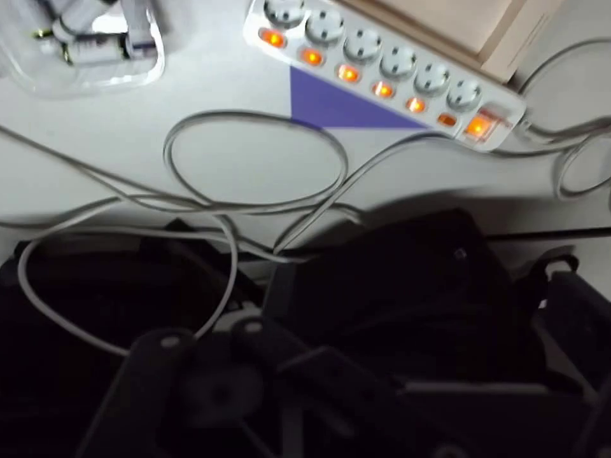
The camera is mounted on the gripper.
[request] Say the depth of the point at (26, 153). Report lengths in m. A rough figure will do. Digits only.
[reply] 0.58
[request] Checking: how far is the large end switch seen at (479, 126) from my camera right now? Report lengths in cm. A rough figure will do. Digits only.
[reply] 52
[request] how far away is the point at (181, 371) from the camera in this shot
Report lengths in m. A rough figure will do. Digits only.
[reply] 0.10
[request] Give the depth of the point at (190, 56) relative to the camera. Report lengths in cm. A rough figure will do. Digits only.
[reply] 51
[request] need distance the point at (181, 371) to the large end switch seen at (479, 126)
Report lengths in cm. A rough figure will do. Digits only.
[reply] 50
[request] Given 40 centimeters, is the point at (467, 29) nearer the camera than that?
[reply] No.
